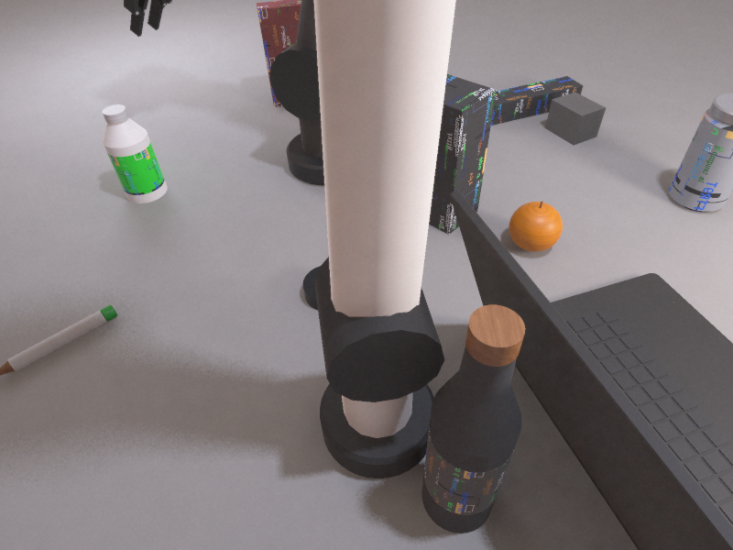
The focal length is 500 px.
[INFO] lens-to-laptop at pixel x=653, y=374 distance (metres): 0.501
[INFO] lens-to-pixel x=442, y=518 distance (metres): 0.404
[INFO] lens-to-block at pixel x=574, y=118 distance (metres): 0.812
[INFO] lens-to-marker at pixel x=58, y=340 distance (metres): 0.556
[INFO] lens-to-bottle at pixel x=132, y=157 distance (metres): 0.705
